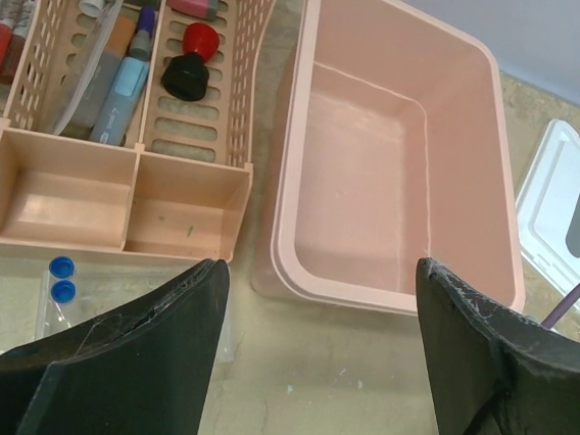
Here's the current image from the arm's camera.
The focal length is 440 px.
Which image direction, left or right, takes a centred tool toward the blue cap at column 61, row 267? left
If this photo were flipped top-to-bottom, on which side of centre would the blue cap at column 61, row 267 be: left or right? left
Turning the picture 90 degrees anticlockwise into portrait, which half would hold the pink bin at column 389, row 194, the bottom or top? top
